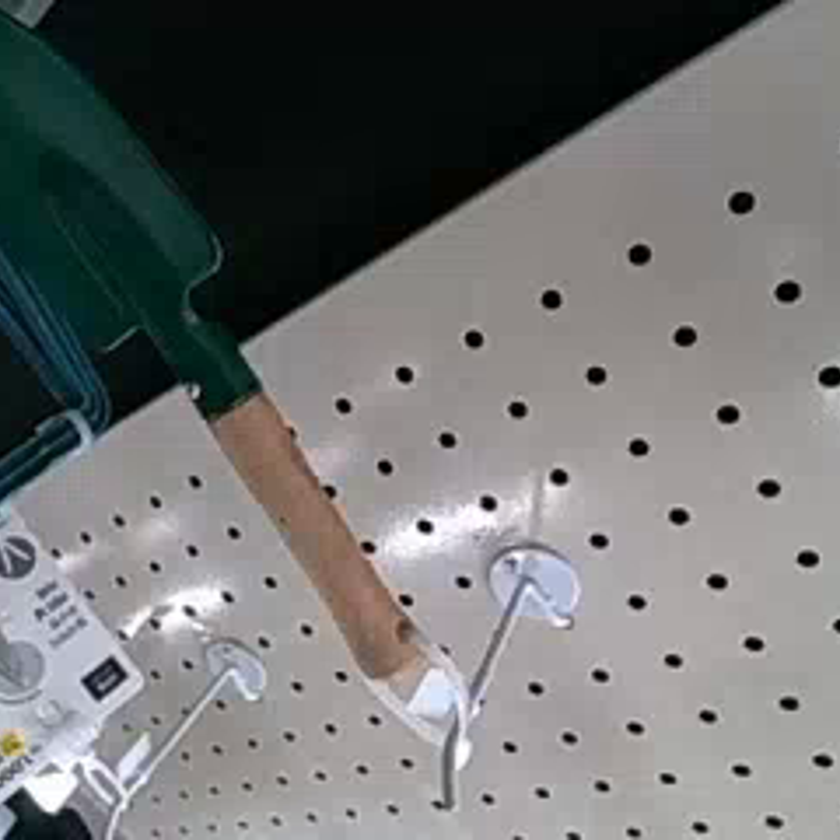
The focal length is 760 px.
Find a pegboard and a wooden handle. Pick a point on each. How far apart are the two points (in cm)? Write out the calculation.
Pegboard: pixel (701, 369), depth: about 23.1 cm
Wooden handle: pixel (253, 435), depth: about 19.6 cm
Gap across the image: about 13.4 cm
Depth gap = 23.1 - 19.6 = 3.5 cm
Straight-line distance = sqrt(gap across the image^2 + depth gap^2) = sqrt(13.4^2 + 3.5^2) = 13.8 cm
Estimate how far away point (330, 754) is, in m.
0.39
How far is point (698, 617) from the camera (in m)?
0.27
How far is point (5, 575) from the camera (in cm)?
30.3
